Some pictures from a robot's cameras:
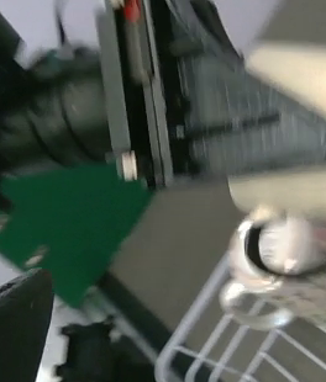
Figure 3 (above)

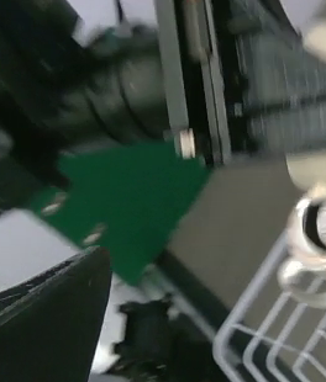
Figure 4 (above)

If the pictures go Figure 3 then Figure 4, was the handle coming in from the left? Yes
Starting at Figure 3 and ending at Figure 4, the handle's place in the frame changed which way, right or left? Right
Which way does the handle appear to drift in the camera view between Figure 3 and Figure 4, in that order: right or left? Right
